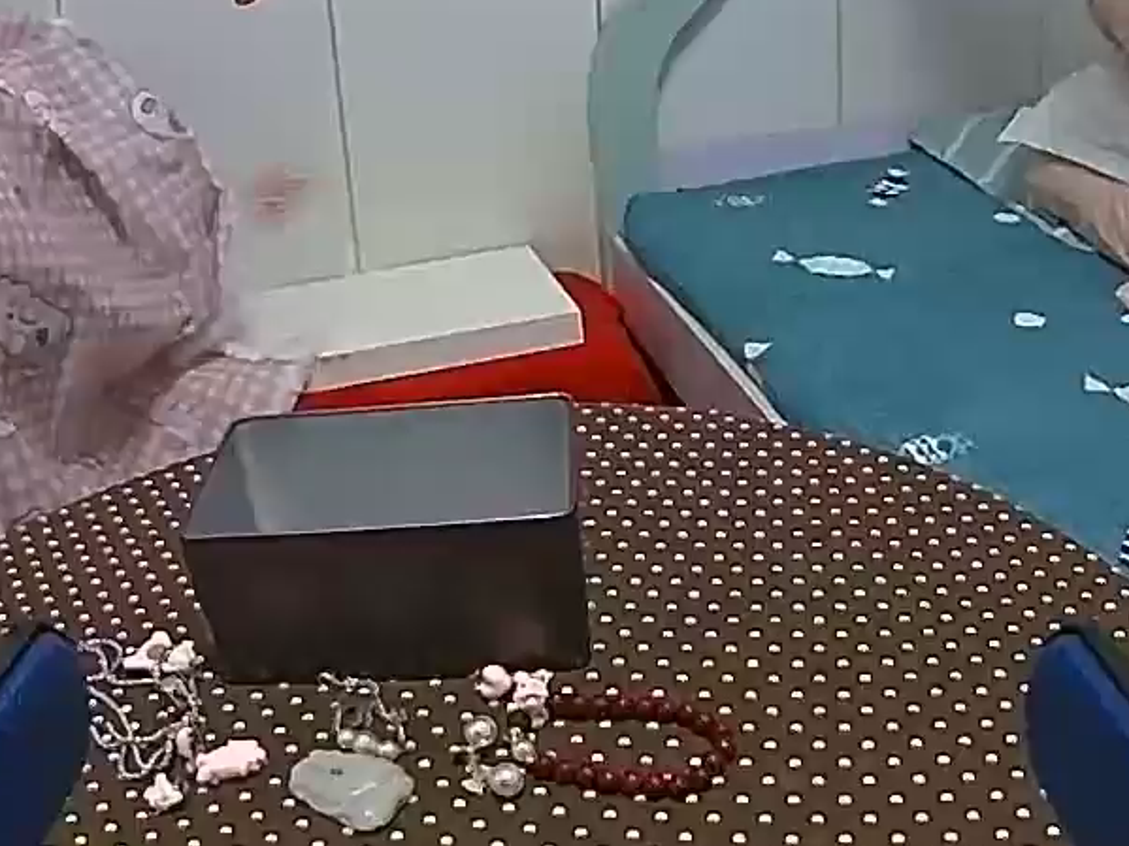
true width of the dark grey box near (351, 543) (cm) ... 14.1
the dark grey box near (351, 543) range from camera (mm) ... 390
